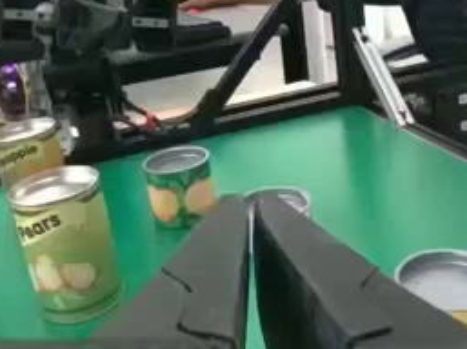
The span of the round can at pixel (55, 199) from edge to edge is 60 mm.
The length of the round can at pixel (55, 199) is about 113 mm.
